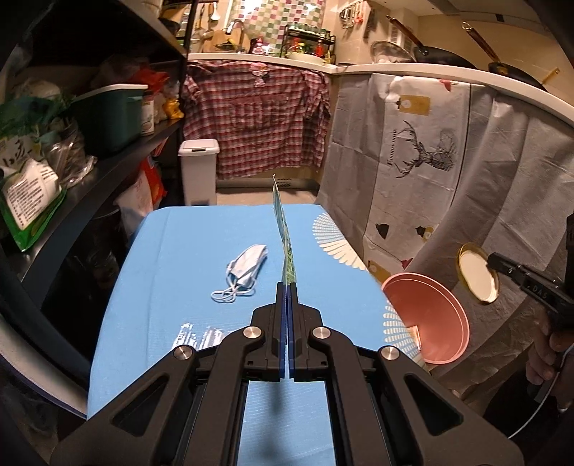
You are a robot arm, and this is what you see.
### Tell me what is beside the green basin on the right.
The basin on the right is pink, not green, and a round object held by a black tool is beside it.

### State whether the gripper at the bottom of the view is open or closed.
The gripper looks closed, with its parts meeting in the middle.

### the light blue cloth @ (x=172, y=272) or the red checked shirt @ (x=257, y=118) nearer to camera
The light blue cloth

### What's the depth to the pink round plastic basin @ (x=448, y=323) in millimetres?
404 millimeters

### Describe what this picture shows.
A black gripper reaches over a light blue tabletop in a cluttered kitchen-like room, with a hanging plaid cloth, a white bin, a pink basin and pans around it.

